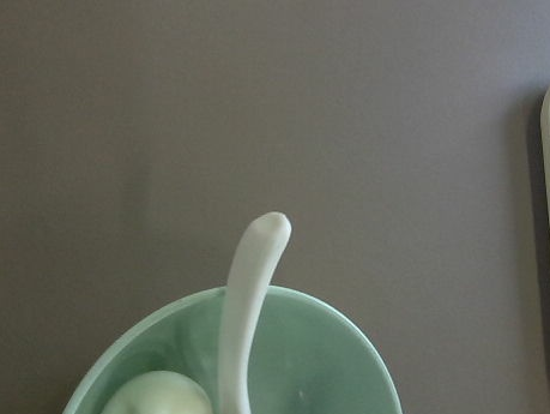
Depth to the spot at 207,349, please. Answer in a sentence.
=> The estimated depth of the spot at 207,349 from the camera is 22.2 centimetres.
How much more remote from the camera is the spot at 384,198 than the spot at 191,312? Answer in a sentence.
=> The spot at 384,198 is farther from the camera than the spot at 191,312 by 9.4 centimetres.
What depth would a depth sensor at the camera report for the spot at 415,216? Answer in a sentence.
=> The scene depth at the spot at 415,216 is 29.9 centimetres.
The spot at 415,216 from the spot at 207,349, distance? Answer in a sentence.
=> The spot at 415,216 and the spot at 207,349 are 13.8 centimetres apart.
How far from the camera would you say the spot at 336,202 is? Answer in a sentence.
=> The camera's distance to the spot at 336,202 comes out to 28.2 centimetres.
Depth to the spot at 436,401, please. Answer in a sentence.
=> The spot at 436,401 appears at a camera distance of 29.3 centimetres.
